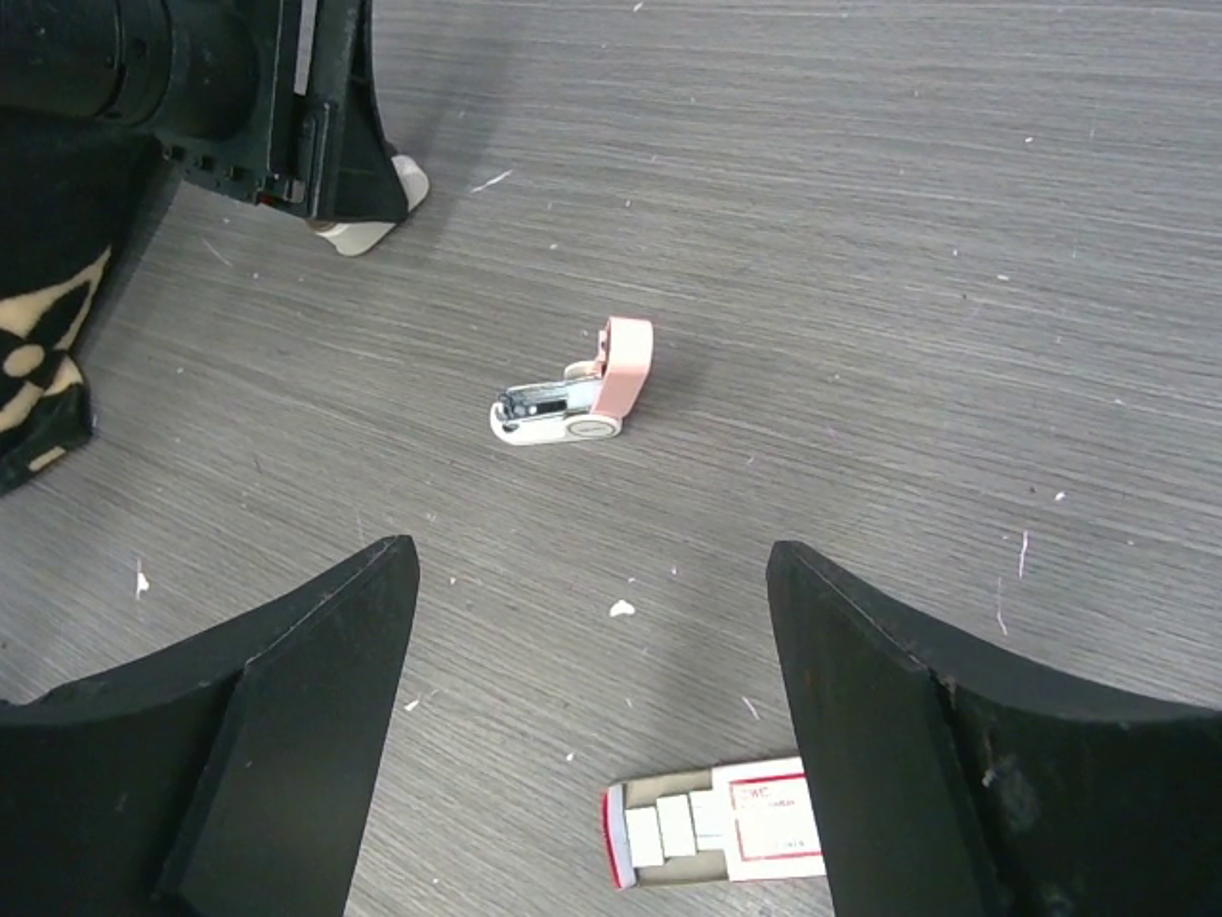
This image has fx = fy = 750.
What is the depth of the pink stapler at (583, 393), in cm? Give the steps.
Actual size ≈ 3.6 cm
Opposite edges: (566, 369), (612, 435)
Apparent size = √((612 − 566)² + (435 − 369)²) = 80 px
Depth = focal length × actual size ÷ apparent size = 750 × 3.6 ÷ 80 = 33.8 cm
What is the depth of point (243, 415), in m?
0.419
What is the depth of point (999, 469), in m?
0.279
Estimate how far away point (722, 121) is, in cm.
36.4
